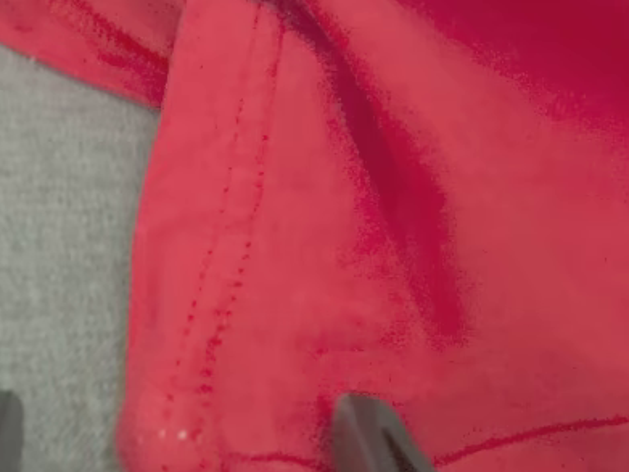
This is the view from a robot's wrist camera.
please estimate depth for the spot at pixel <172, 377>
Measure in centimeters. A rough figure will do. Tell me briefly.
The range from the camera to the spot at pixel <172, 377> is 11 cm.
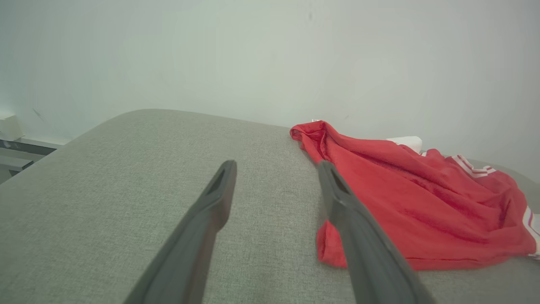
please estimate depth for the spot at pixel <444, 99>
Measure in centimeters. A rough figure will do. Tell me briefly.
The range from the camera to the spot at pixel <444, 99> is 63 cm.
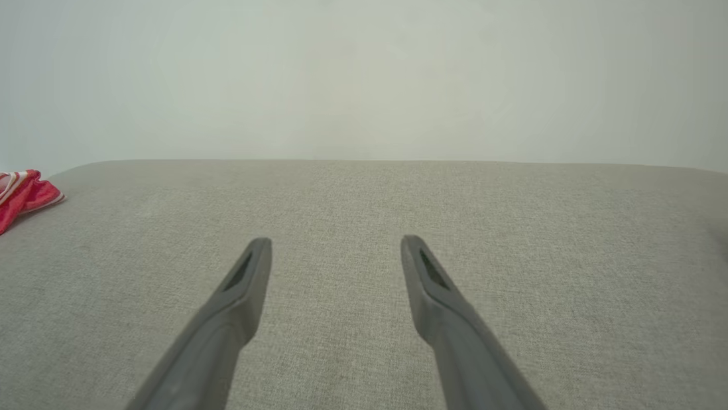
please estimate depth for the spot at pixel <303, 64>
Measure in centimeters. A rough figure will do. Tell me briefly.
The range from the camera to the spot at pixel <303, 64> is 61 cm.
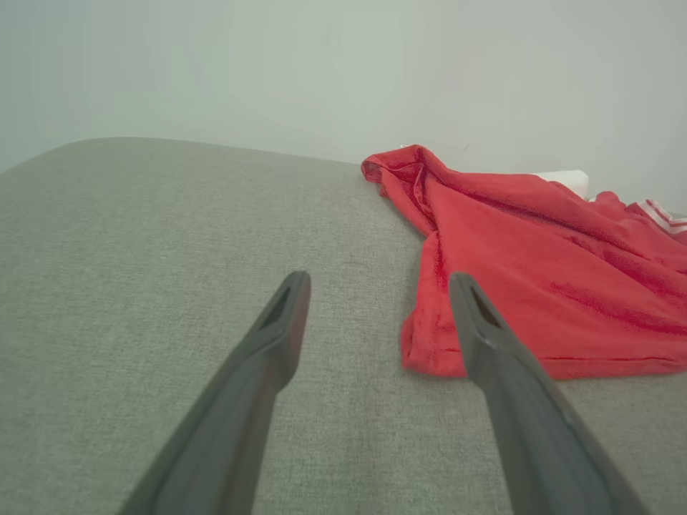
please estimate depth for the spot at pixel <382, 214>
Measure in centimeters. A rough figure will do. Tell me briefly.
The range from the camera to the spot at pixel <382, 214> is 33 cm.
